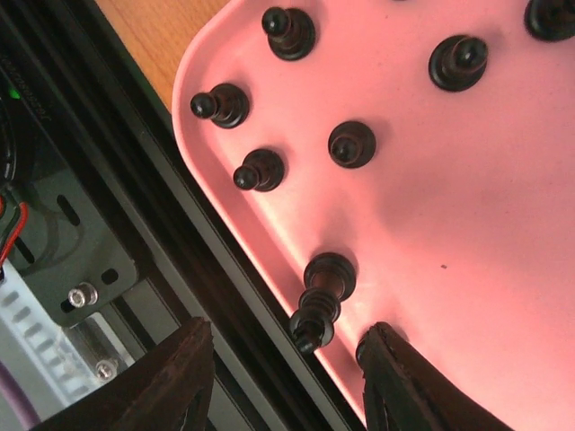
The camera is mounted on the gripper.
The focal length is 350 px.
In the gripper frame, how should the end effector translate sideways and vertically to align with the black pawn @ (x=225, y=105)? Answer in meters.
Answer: left by 0.023 meters and up by 0.054 meters
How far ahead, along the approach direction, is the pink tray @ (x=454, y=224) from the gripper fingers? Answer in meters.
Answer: around 0.035 meters
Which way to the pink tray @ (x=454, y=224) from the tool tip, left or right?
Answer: right
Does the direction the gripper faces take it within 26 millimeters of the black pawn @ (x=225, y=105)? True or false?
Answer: false
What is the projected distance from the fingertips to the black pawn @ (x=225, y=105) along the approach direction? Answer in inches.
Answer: around 2.0 inches
